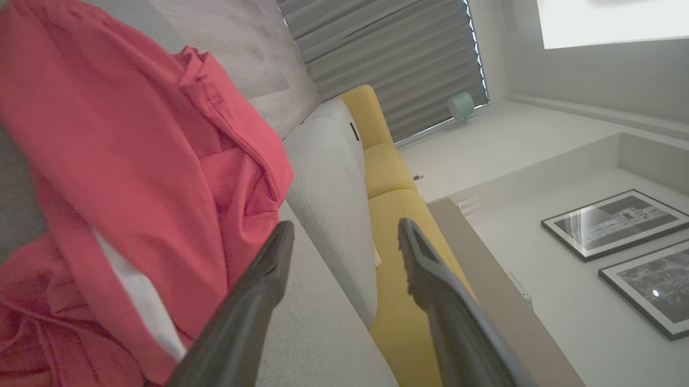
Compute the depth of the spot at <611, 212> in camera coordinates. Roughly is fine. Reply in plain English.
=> Estimated at 1.6 m.
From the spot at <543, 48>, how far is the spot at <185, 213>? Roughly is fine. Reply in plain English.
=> Looks like 3.6 m.
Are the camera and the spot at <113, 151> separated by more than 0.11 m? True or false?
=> true
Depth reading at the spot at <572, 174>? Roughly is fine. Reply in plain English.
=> Roughly 1.9 m.
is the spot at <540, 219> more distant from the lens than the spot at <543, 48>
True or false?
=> false
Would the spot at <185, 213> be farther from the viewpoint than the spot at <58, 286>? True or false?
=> true
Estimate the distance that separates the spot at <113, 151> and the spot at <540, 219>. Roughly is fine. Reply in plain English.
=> I get 2.2 m.
